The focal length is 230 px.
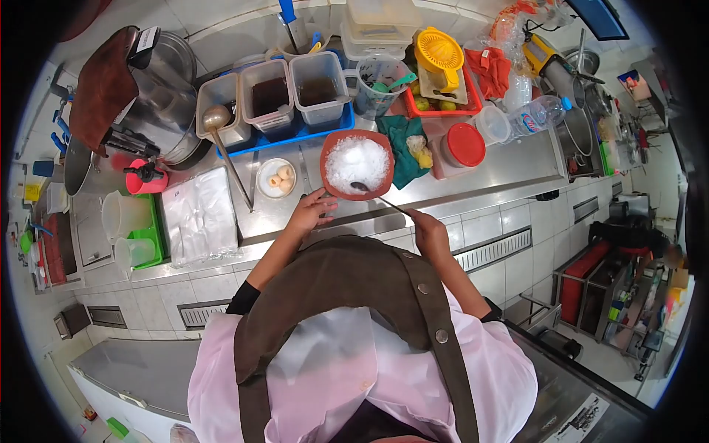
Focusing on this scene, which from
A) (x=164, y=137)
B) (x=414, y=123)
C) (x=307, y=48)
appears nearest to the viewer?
(x=164, y=137)

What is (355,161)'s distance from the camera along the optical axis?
19.48 inches

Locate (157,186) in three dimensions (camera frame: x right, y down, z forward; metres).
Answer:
(-0.592, -0.112, 0.476)

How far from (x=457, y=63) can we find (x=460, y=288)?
0.559 m

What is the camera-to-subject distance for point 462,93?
51.1cm

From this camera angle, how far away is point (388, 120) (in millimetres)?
555

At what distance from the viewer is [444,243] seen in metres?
0.419

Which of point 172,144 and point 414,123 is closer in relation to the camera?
point 172,144

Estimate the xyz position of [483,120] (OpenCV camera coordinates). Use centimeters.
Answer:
(31.6, -25.7, 46.3)

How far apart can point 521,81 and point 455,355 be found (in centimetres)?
75.8

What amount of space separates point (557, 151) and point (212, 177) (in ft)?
4.194

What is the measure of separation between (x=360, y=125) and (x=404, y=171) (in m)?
0.189

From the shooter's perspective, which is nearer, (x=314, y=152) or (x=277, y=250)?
(x=277, y=250)

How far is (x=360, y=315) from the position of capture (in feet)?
0.698

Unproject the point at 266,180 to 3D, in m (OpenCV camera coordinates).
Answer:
(-0.225, -0.108, 0.533)

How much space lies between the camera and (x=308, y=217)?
0.416m

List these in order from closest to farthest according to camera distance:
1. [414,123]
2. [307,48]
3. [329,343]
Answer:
[329,343] < [307,48] < [414,123]

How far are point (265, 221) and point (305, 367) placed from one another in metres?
0.448

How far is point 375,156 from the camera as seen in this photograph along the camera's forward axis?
1.720ft

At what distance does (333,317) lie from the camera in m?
0.210

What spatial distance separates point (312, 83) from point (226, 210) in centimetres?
41.1

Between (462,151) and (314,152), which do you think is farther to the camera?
(314,152)

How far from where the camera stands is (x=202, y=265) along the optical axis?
1.621 feet
